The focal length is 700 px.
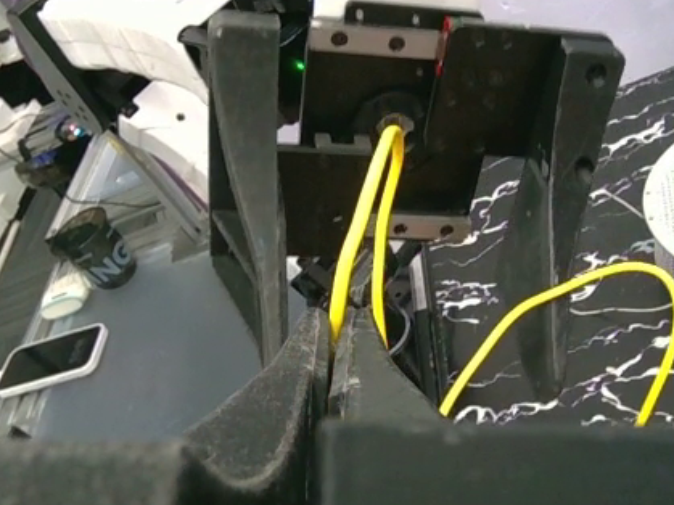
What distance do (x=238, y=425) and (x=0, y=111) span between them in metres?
1.494

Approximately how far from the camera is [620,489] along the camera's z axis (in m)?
0.031

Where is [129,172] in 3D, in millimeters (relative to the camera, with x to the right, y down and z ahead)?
(-330, -128, 1133)

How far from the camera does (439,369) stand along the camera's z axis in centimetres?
63.2

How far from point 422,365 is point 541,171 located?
419mm

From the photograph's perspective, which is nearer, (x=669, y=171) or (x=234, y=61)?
(x=234, y=61)

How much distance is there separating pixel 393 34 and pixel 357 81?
2.3cm

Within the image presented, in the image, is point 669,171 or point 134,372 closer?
point 669,171

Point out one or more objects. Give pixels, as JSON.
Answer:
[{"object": "cable", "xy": [356, 230]}]

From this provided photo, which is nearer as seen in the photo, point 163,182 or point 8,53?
point 163,182

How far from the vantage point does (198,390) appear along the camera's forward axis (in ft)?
2.517

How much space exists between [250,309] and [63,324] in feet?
2.631

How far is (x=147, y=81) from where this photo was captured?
57.0 cm

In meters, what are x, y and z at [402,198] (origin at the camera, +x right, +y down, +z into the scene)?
(0.028, -0.022, 0.287)

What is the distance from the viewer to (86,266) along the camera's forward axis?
0.932m

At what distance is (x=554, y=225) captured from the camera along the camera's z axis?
23.7 centimetres

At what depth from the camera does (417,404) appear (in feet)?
0.294

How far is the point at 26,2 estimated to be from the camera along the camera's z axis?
499mm
